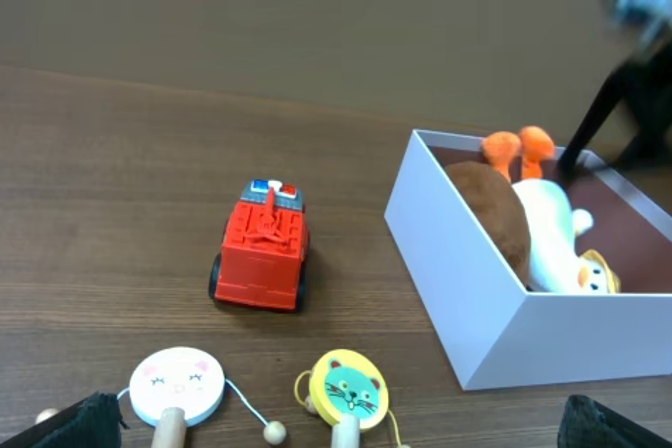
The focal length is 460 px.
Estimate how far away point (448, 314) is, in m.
0.32
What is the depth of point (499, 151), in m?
0.38
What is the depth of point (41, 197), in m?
0.36
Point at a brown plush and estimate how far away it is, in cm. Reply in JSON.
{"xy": [480, 184], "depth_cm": 35.1}
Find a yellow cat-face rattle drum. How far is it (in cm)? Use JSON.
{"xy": [346, 387], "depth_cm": 26.5}
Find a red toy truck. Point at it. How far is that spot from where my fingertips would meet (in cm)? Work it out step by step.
Where the fingertips would meet: pixel (338, 418), depth ≈ 9.5 cm
Red toy truck: pixel (259, 280), depth ≈ 28.3 cm
Forward = object depth - fingertip depth = 28.3 - 9.5 = 18.8 cm
Right of the fingertips ≈ -5.1 cm
Down from the fingertips ≈ -1.8 cm
Straight-line distance = sqrt(forward^2 + right^2 + down^2) = sqrt(18.8^2 + (-5.1)^2 + (-1.8)^2) = 19.6 cm
